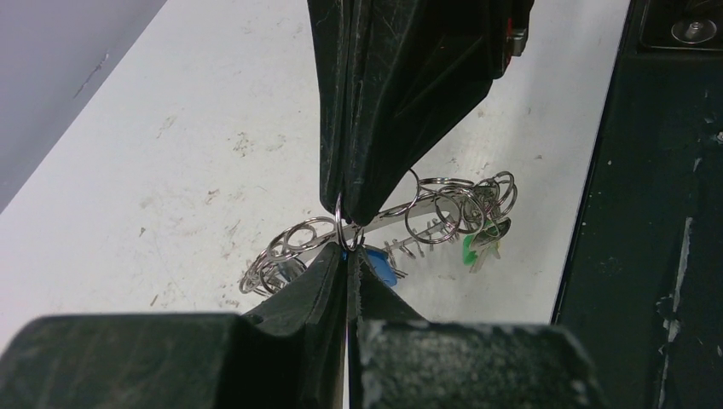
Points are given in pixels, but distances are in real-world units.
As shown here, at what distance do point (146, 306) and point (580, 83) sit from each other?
0.473 metres

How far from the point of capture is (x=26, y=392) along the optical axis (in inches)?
1.16

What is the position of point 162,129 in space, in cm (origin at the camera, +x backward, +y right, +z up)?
(-49.7, -26.7, 10.9)

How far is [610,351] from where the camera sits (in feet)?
0.787

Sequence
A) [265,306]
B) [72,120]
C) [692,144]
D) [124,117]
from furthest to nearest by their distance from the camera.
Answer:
[72,120] → [124,117] → [692,144] → [265,306]

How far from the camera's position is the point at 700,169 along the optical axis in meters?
0.267

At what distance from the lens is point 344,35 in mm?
114

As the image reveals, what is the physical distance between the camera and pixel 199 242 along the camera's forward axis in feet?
1.278

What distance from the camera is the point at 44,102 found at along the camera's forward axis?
0.575 meters

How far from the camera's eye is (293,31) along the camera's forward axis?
49.8cm

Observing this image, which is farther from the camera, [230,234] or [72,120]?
[72,120]

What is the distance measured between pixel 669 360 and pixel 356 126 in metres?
0.253

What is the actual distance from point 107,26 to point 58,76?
0.396 ft

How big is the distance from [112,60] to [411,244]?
63.6cm

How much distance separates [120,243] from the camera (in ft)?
1.400

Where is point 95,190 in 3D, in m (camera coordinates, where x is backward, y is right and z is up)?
(-0.486, -0.352, 0.025)

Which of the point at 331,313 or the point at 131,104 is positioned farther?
the point at 131,104

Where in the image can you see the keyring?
[426, 217]
